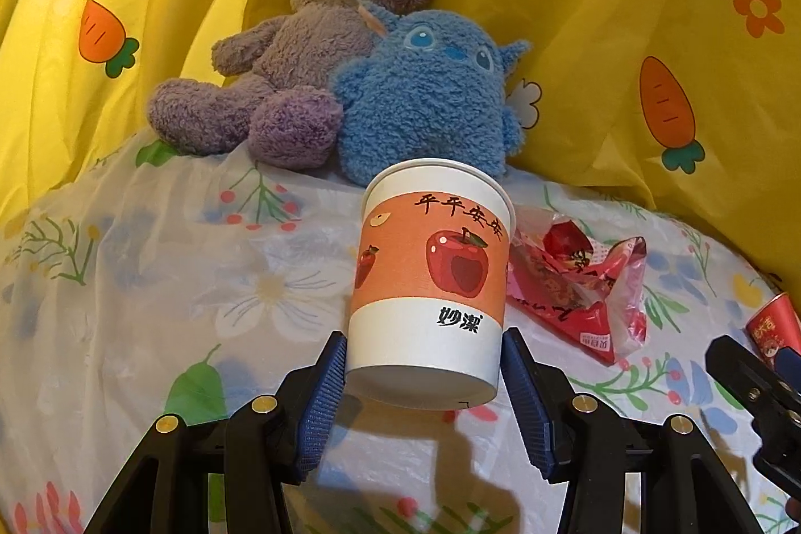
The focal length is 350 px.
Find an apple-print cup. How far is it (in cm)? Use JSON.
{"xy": [427, 302], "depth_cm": 10.2}
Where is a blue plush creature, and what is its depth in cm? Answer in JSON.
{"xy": [427, 94], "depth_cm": 28.3}
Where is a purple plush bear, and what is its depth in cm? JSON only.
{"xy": [279, 107], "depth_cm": 25.1}
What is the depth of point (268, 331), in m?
0.177
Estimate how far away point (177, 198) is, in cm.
22.1
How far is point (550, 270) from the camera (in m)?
0.214
